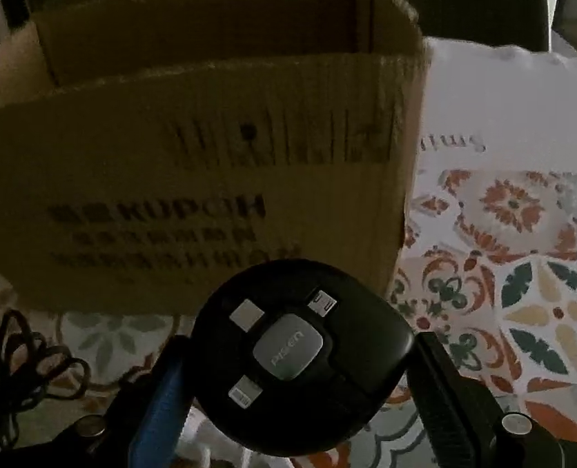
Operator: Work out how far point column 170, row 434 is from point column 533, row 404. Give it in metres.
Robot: 0.192
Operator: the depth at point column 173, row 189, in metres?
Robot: 0.168
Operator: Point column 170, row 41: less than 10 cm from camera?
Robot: No
